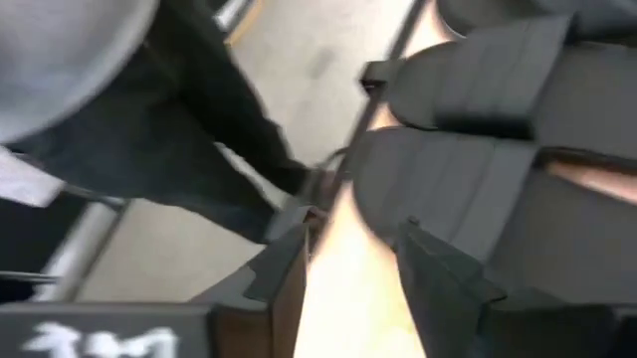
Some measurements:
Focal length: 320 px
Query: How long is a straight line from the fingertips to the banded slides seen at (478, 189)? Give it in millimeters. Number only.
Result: 157
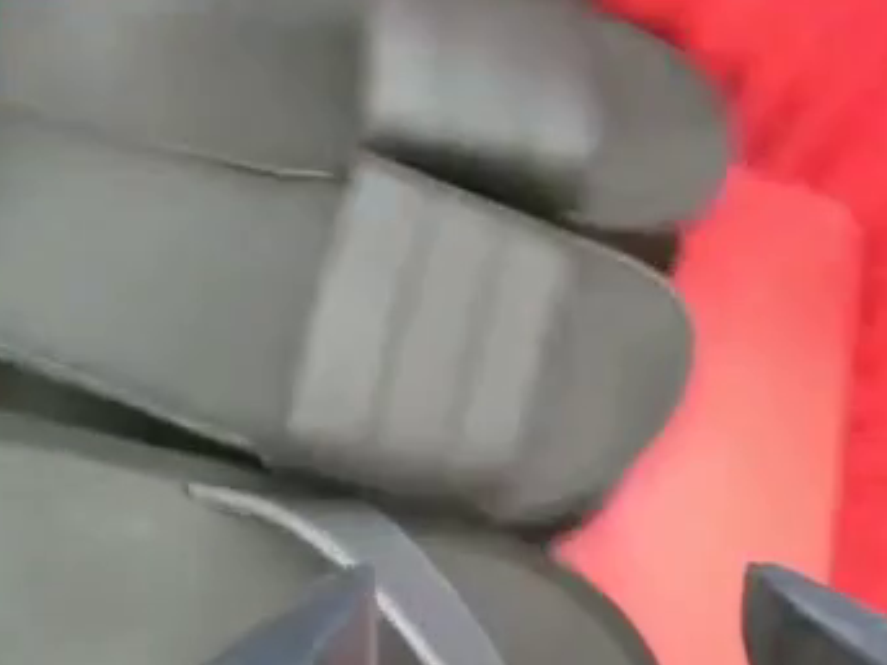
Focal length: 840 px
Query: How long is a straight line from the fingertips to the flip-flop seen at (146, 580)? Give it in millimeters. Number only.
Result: 175
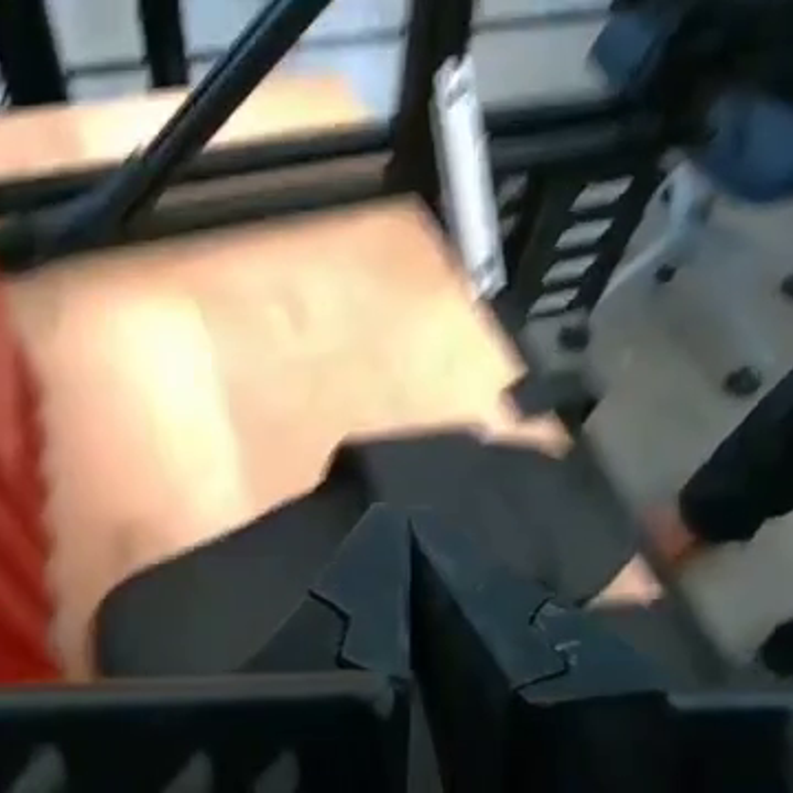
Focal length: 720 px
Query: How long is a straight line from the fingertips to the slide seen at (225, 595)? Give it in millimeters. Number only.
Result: 244
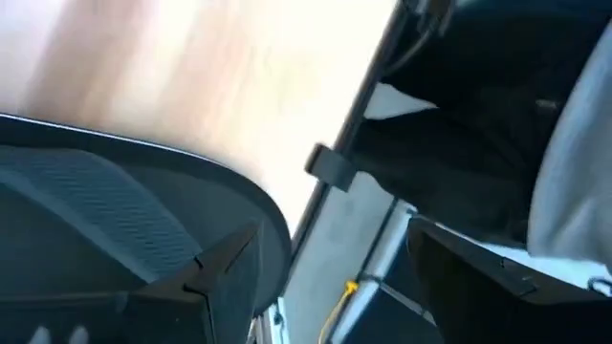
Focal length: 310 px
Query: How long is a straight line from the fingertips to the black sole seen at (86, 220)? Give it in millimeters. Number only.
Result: 87
